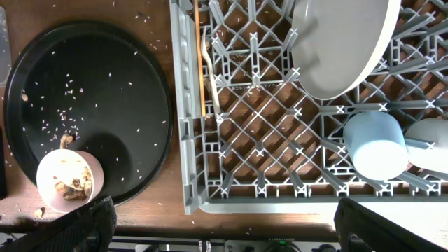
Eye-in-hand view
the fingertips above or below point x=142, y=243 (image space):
above
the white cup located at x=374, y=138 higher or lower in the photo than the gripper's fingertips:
higher
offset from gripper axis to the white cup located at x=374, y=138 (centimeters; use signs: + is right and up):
(+19.0, -6.1)
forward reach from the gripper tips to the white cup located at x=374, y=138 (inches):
7.1
